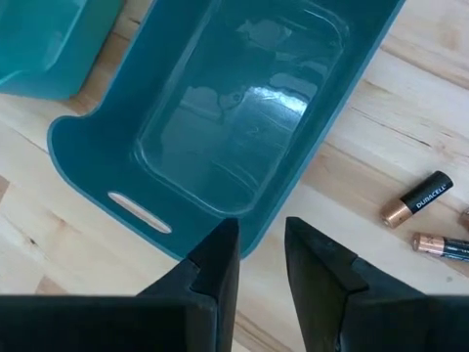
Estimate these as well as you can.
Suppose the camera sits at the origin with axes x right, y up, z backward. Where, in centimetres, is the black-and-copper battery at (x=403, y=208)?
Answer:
(11.5, -2.0, -20.9)
